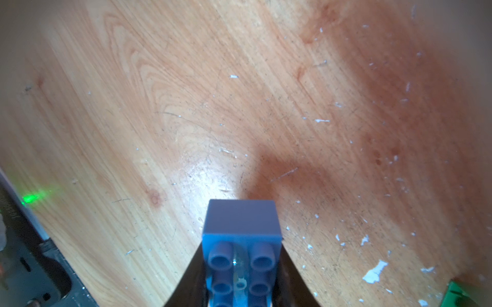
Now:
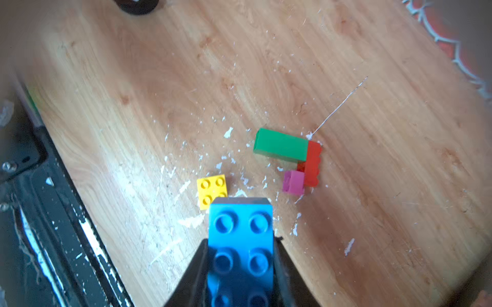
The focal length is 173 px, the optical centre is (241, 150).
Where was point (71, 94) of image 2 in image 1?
[70, 189]
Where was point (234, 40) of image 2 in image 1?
out of view
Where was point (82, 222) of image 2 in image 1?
out of view
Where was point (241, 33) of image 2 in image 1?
out of view
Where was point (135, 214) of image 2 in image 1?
out of view
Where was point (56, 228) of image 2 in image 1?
out of view
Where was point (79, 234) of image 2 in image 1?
out of view
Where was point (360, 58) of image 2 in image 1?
out of view
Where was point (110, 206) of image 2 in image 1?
out of view
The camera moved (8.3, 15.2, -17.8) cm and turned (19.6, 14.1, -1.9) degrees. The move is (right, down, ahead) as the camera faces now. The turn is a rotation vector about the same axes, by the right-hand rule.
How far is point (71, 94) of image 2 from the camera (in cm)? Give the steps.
In image 1: (70, 189)
Lens distortion: small
Without the rotation = (70, 189) rotated by (-19.6, -14.1, 1.9) degrees = (-102, 283)
Parallax in y = 283 - 94 = 189 px
Pixels from centre = 283 - 150 = 133 px
Depth = (focal length * move down - pixels from centre * move ahead) / parallax = (173 * 15.2 - 133 * (-17.8)) / 189 = (2629.6 - (-2367.4)) / 189 = 4997 / 189 = 26.4 cm
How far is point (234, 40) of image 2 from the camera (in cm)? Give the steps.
In image 1: out of view, so can't triangulate
Estimated depth ≈ 32.4 cm
